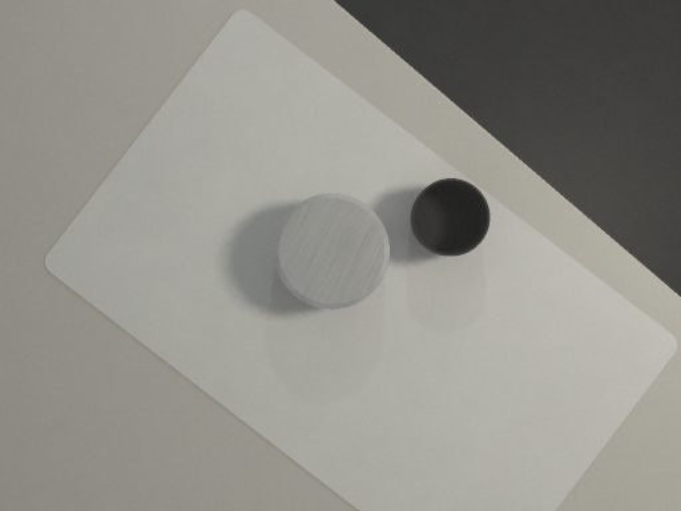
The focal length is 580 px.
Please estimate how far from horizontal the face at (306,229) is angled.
0°

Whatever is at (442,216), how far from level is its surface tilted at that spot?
0°

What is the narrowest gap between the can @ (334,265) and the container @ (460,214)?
2.0 centimetres

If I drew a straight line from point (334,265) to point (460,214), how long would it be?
11.1 centimetres

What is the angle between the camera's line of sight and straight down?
1°

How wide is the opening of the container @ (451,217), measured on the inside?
5.4 centimetres

